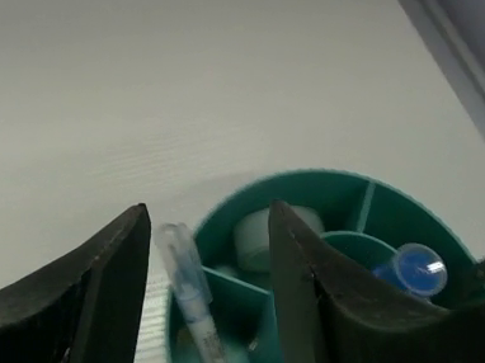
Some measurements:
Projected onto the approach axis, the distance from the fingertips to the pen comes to 0.010 m.
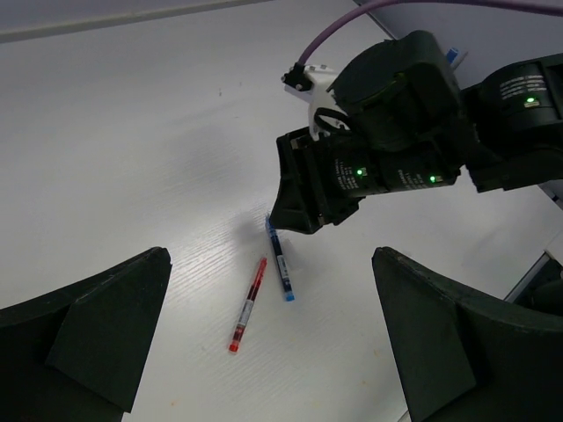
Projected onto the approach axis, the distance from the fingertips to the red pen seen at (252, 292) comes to 0.102 m.
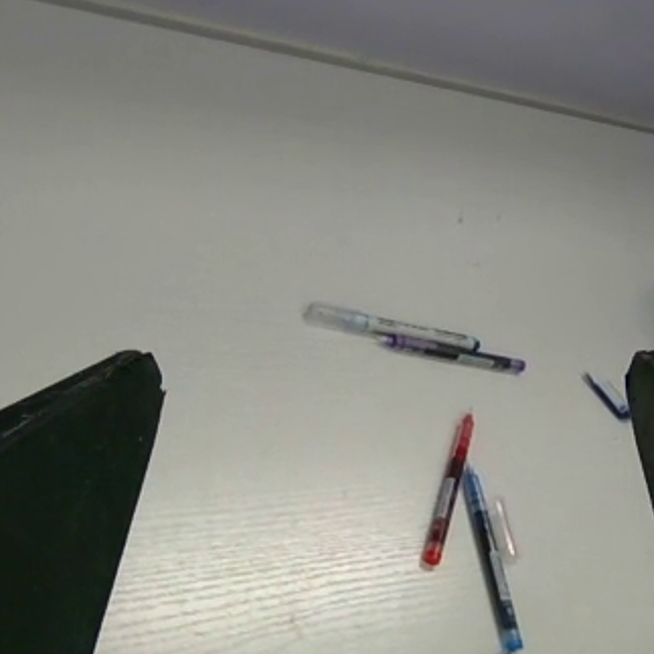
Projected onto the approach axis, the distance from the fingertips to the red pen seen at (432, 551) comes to 0.089 m.
